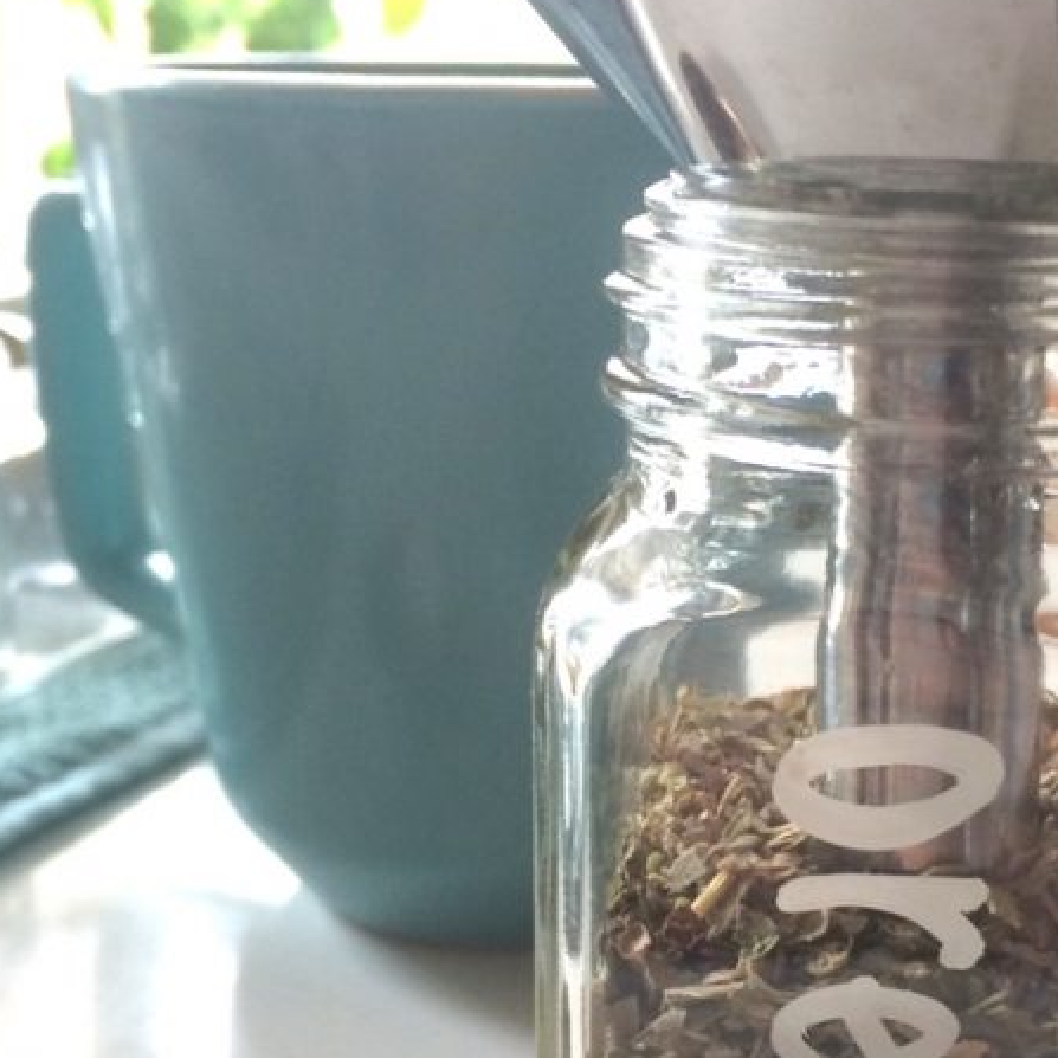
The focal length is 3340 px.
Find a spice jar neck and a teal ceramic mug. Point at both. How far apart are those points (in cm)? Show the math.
Spice jar neck: at (945, 315), depth ≈ 21.3 cm
Teal ceramic mug: at (344, 439), depth ≈ 31.6 cm
Offset across the image ≈ 5.0 cm
Depth offset = 31.6 - 21.3 = 10.3 cm
Total distance = sqrt(offset across the image^2 + depth offset^2) = sqrt(5.0^2 + 10.3^2) = 11.4 cm
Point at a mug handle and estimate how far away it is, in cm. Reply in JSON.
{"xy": [88, 420], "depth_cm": 36.5}
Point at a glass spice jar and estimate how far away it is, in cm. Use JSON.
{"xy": [907, 981], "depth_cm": 21.9}
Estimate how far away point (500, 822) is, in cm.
33.3
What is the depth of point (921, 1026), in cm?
21.9
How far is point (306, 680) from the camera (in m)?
0.331
